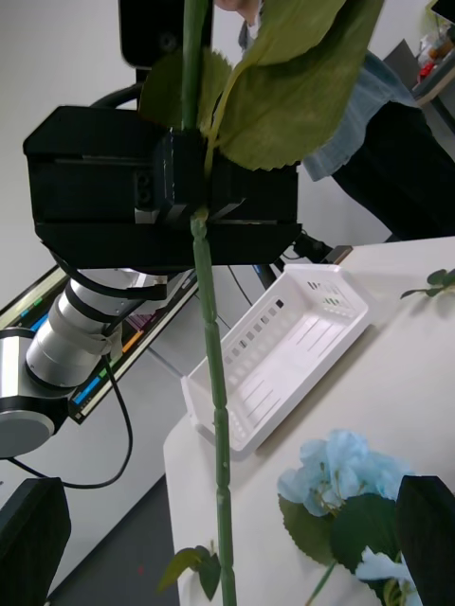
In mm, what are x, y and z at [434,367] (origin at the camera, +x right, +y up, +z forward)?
(270, -81, 472)

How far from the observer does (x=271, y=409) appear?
2.232 feet

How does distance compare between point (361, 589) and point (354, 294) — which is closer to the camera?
point (361, 589)

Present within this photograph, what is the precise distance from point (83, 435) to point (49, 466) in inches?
11.72

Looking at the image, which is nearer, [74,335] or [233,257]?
[233,257]

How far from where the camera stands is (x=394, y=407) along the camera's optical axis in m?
0.475

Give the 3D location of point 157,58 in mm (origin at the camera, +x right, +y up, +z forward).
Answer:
(-30, 113, 169)

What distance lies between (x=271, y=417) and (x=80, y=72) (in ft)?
7.323

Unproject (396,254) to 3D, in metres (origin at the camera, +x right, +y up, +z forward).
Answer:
(0.358, 0.103, 0.764)

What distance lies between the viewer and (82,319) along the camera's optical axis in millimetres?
352

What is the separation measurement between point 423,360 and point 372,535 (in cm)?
28.1

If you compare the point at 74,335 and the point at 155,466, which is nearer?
the point at 74,335

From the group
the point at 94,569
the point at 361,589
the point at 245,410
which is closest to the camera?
the point at 361,589

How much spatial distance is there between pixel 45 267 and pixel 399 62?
2.234m

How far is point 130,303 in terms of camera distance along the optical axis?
341 millimetres

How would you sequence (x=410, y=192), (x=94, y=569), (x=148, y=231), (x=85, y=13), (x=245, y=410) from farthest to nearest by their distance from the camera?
(x=94, y=569), (x=85, y=13), (x=410, y=192), (x=245, y=410), (x=148, y=231)

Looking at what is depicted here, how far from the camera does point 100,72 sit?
2.060 metres

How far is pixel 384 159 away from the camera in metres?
1.257

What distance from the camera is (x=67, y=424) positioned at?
2.379 m

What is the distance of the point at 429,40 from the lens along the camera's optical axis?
2097 millimetres

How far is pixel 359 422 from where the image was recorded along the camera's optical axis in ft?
1.648

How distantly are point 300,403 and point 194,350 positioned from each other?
5.945ft

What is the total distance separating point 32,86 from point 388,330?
7.479ft
